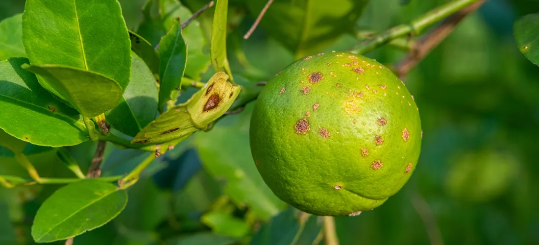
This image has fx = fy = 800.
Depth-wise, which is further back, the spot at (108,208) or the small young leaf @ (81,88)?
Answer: The spot at (108,208) is further away.
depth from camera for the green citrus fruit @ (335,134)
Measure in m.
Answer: The depth is 0.227 m.
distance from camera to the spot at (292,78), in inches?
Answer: About 9.4 in.
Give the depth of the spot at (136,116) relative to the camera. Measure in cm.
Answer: Its depth is about 24.6 cm.
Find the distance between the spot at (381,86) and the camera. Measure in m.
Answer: It's 0.236 m away.
